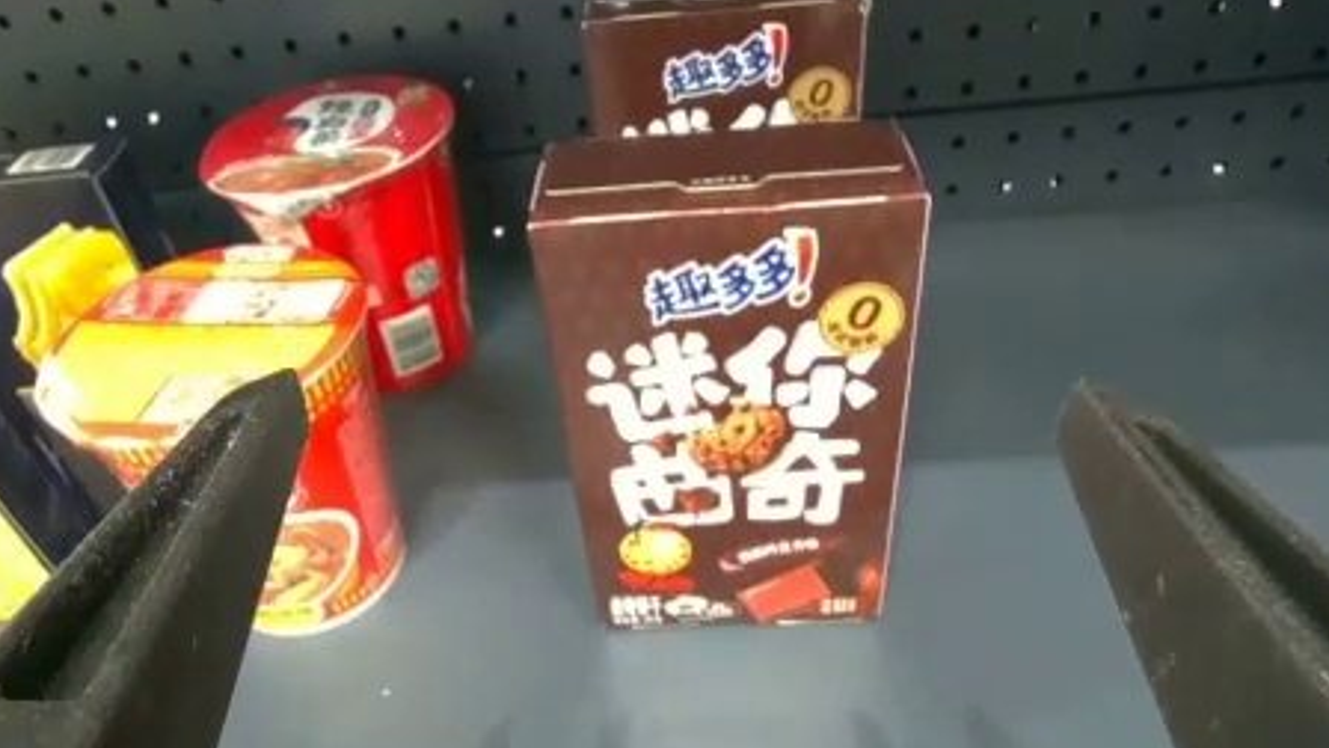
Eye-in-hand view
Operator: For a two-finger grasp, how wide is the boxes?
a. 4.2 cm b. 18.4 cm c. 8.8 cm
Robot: c
